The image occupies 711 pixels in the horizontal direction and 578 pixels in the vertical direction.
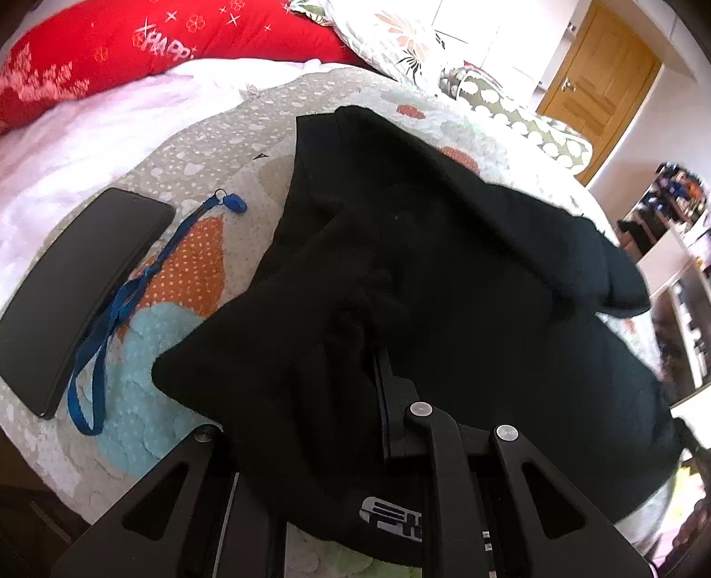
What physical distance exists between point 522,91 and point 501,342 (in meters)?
2.226

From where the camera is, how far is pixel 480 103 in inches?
19.85

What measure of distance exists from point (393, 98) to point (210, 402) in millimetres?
485

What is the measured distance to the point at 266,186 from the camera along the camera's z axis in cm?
19.4

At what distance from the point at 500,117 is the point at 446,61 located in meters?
0.270

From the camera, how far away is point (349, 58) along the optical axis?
503mm

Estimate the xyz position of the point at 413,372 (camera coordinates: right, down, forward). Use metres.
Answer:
(0.027, 0.039, 0.127)

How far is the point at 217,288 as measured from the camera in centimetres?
13.8

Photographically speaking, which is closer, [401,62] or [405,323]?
[405,323]

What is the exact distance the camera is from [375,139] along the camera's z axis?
0.196 meters

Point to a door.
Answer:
(600, 81)

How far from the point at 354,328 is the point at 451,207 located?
0.118 metres

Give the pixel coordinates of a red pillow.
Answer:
[150, 35]

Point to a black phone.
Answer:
(76, 291)

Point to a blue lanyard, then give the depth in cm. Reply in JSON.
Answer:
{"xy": [126, 301], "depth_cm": 11.1}

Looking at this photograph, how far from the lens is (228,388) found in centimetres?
8.0

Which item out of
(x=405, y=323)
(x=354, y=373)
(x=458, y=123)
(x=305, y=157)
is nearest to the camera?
(x=354, y=373)

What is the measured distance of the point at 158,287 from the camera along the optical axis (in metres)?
0.126

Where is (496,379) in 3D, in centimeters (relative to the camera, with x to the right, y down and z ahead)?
(7.7, 4.9, 13.5)

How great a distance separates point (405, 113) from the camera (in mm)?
363

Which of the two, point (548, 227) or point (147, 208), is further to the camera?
point (548, 227)
